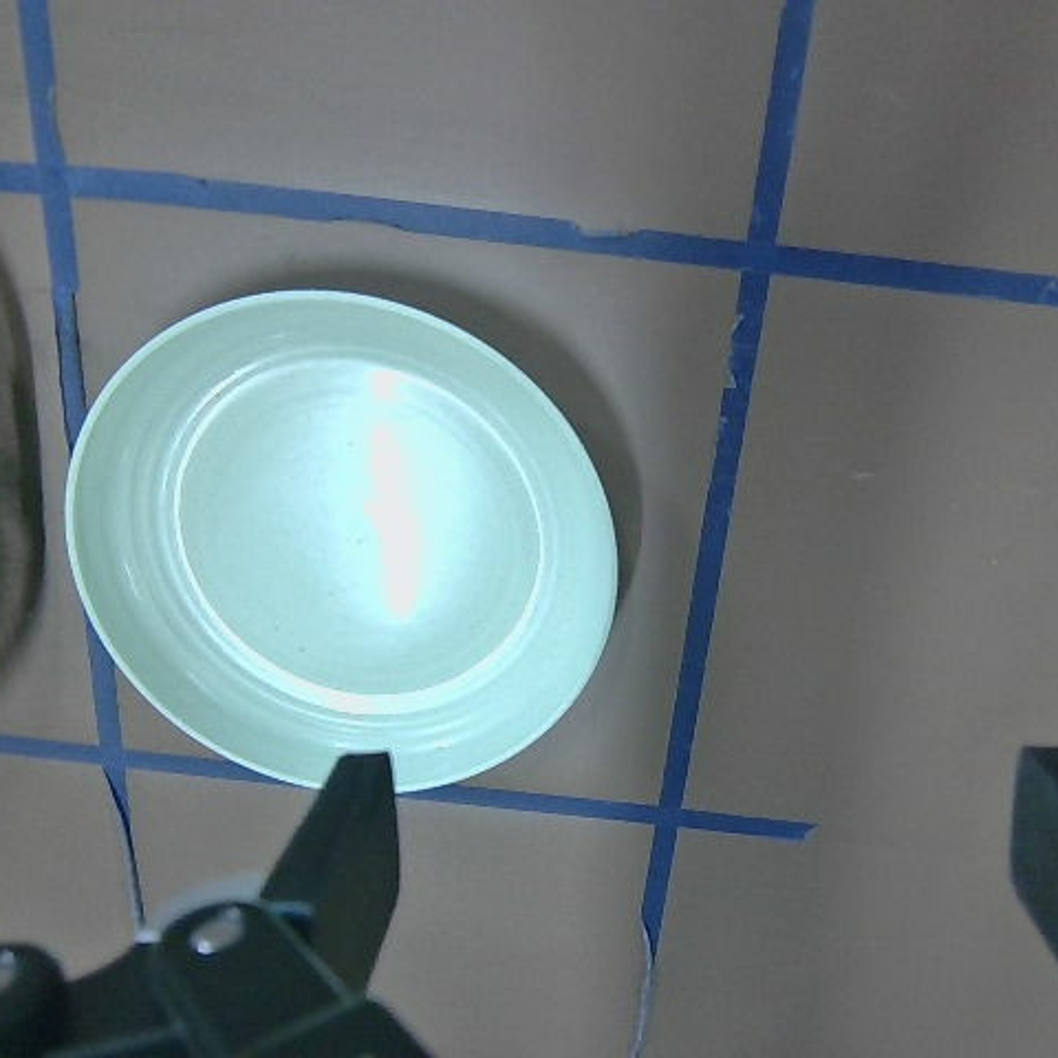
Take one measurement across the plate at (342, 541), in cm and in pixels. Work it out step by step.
Real size ≈ 19.4 cm
Edges: (67, 526), (613, 552)
Size in the image = √((613 − 67)² + (552 − 526)²) = 547 px
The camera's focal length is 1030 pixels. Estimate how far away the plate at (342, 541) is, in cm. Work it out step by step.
Depth = focal length × real size / size in the image = 1030 × 19.4 / 547 = 36.5 cm
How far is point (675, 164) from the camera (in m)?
0.34
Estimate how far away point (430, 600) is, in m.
0.40
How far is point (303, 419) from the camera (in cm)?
36.7
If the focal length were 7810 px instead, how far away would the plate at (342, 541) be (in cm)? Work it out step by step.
Depth = focal length × real size / size in the image = 7810 × 19.4 / 547 = 277.0 cm
